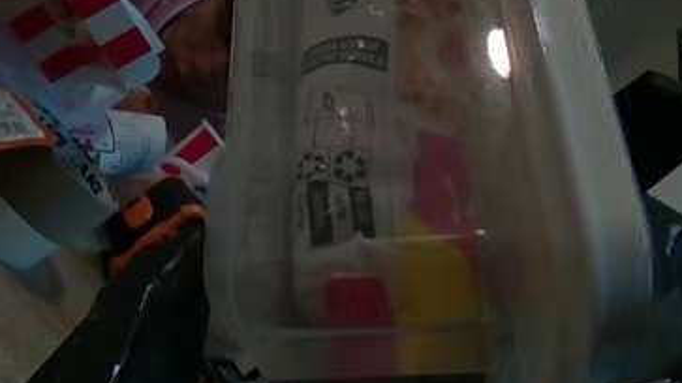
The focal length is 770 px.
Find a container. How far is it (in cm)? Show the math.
Position in the image: (410, 128)
Edges: (220, 160), (596, 48)
Size in pixels = sqrt((596 - 220)^2 + (160 - 48)^2) = 392 px
Physical size ≈ 5.2 cm
Distance from the camera = focal length * physical size / size in pixels = 770 * 5.2 / 392 = 10.2 cm
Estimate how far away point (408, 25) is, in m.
0.122
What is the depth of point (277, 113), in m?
0.113
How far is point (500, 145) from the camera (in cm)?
9.4
